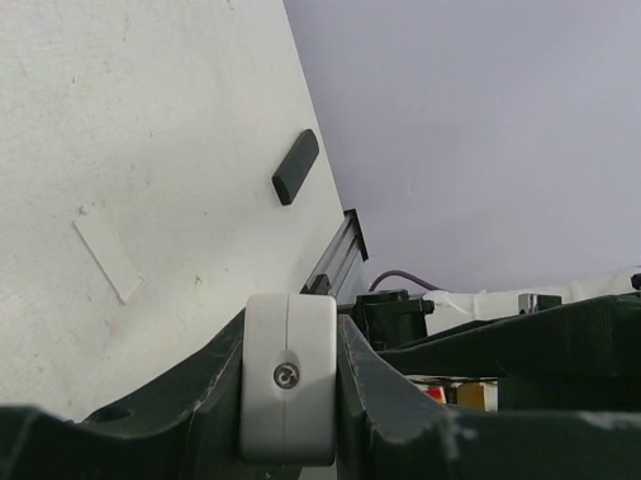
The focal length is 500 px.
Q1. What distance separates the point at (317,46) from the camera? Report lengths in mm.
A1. around 740 mm

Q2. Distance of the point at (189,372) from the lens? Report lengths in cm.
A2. around 9.4 cm

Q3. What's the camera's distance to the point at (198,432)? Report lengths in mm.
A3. around 70 mm

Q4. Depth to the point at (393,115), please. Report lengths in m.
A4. around 0.755 m

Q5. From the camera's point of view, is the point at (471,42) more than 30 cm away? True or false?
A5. true

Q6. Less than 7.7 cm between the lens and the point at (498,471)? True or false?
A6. true

